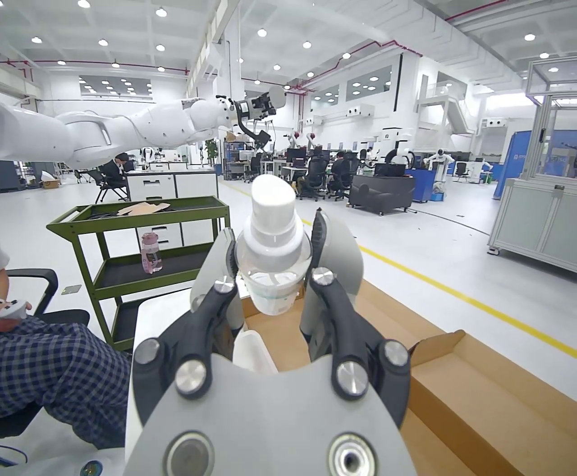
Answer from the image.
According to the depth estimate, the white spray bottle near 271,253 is 0.3 feet from the camera.
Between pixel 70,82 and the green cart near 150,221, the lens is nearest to the green cart near 150,221.
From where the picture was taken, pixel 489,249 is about 7.1 feet away.
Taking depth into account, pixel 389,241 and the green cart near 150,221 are 7.9 feet apart.
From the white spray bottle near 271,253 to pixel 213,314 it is 0.1 feet.
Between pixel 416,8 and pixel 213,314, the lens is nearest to pixel 213,314.
